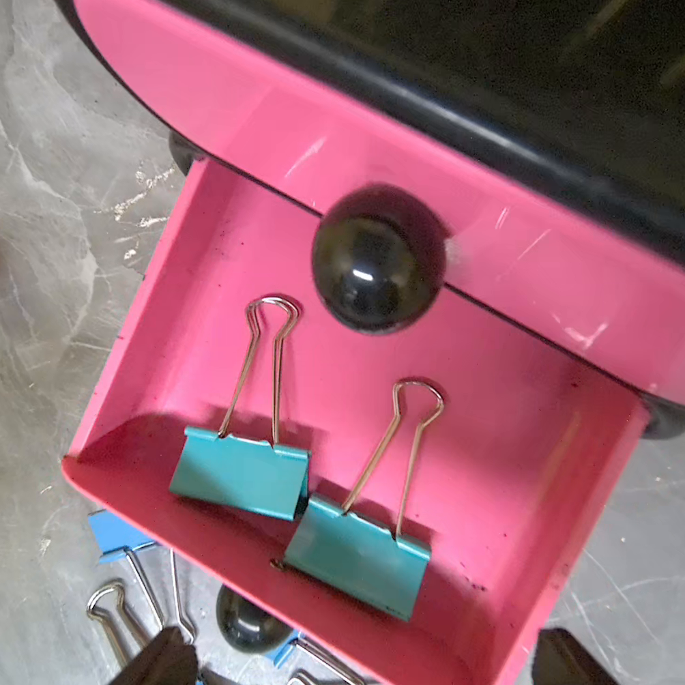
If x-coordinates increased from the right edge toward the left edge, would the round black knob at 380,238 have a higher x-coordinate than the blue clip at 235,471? no
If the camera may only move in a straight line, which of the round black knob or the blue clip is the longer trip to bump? the blue clip
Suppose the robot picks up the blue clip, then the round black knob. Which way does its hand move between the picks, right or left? right
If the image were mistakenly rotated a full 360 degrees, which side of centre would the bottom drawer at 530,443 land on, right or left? right
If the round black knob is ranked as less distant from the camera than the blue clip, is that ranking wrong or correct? correct
